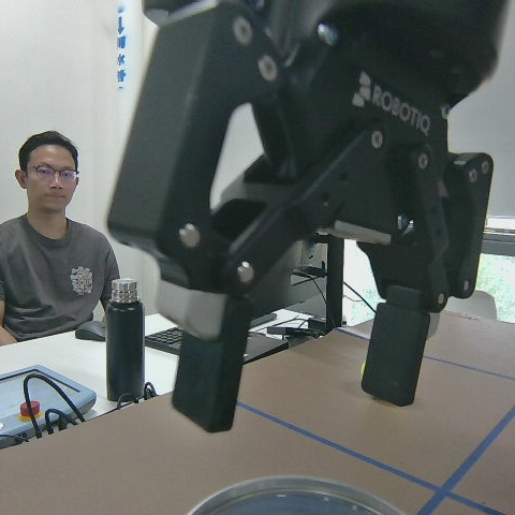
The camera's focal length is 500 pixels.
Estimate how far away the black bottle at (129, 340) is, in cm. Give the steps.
Physical size ≈ 6.6 cm
Opposite edges: (106, 340), (143, 340)
Size in the image = 143 - 106 = 37 px
Depth = focal length × physical size / size in the image = 500 × 6.6 / 37 = 89.2 cm
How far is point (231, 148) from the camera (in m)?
0.279
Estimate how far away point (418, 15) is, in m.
0.129
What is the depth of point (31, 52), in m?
2.337
